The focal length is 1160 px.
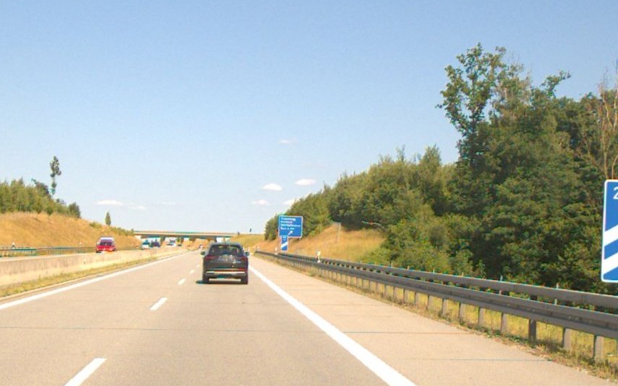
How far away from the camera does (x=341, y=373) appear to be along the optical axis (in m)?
14.0

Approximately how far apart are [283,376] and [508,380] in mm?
2661

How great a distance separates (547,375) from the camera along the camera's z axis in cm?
1426

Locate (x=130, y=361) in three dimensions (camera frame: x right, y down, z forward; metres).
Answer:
(-2.33, 2.10, 15.07)

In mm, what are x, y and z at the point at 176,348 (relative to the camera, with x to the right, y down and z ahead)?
(-1972, 2200, 17153)

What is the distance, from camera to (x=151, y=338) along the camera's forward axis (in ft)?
60.9

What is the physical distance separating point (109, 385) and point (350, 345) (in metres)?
6.23

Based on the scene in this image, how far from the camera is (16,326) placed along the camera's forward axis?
20.9 meters

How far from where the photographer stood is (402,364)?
1542 centimetres

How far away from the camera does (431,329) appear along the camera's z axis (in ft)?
71.7

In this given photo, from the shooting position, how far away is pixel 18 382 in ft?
41.3

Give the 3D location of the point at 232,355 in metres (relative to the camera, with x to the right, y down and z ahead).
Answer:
(-1.07, 2.16, 16.13)

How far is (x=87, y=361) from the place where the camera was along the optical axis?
1505 cm

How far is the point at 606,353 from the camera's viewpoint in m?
17.7

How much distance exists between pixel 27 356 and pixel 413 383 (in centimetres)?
548

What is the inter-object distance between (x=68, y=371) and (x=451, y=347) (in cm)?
670
